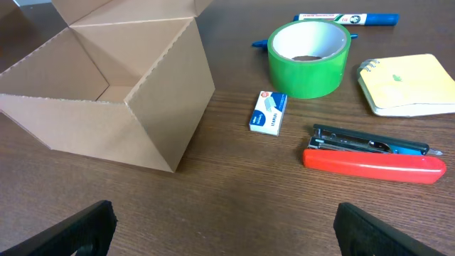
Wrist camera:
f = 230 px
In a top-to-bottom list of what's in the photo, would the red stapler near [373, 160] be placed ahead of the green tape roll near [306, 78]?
No.

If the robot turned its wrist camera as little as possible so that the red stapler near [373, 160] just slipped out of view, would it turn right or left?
Left.

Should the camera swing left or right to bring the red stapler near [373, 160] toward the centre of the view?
Right.

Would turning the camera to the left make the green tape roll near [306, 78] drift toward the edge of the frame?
Yes.

